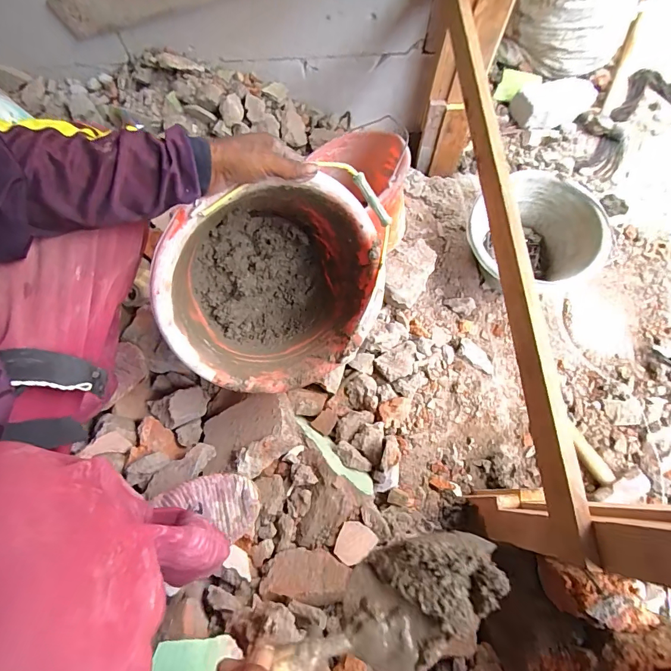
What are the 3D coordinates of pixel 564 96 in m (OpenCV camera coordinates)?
(0.631, -0.661, 1.129)

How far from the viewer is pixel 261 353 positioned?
0.63 metres

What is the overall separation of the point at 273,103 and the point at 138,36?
28.8cm

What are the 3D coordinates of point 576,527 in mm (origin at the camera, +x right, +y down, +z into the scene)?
(228, 182, 387)

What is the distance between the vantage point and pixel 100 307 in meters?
0.48

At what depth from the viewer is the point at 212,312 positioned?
2.087ft

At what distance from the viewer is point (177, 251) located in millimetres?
480

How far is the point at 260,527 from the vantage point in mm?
618

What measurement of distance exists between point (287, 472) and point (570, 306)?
739mm

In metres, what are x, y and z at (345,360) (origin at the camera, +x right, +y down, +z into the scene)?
(0.014, 0.035, 0.574)

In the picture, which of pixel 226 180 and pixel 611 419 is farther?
pixel 611 419

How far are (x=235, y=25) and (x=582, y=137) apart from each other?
953mm

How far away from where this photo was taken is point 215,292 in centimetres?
64.6

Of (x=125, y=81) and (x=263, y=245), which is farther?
(x=125, y=81)

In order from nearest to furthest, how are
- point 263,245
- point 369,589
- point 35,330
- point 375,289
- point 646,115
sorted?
point 369,589 → point 35,330 → point 375,289 → point 263,245 → point 646,115

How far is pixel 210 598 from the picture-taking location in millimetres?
545

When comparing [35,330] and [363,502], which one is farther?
[363,502]

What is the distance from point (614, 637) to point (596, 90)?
4.446 feet

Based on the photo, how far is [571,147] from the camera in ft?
3.76

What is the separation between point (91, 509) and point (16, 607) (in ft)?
0.13

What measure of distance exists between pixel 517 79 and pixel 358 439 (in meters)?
1.12

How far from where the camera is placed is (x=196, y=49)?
0.85 m

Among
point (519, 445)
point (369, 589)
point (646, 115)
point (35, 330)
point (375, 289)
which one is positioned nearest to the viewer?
point (369, 589)
